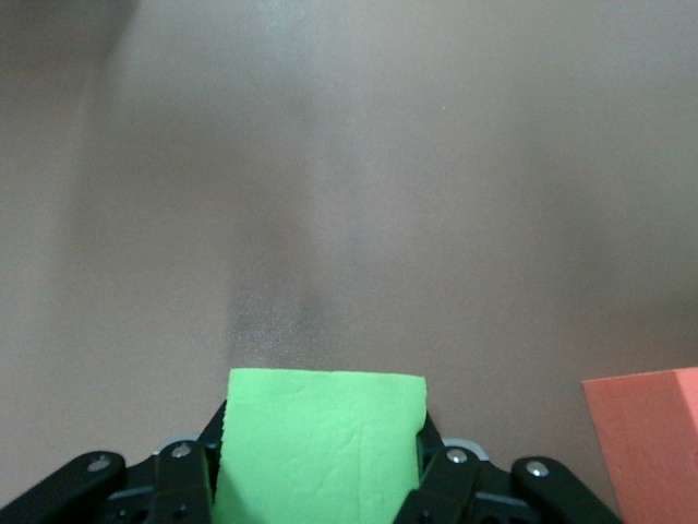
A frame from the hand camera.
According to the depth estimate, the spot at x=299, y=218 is 21.7 cm from the camera.
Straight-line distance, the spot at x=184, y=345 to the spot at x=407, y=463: 12.3 cm.
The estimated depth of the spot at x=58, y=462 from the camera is 18.0 cm.
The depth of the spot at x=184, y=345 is 19.6 cm.
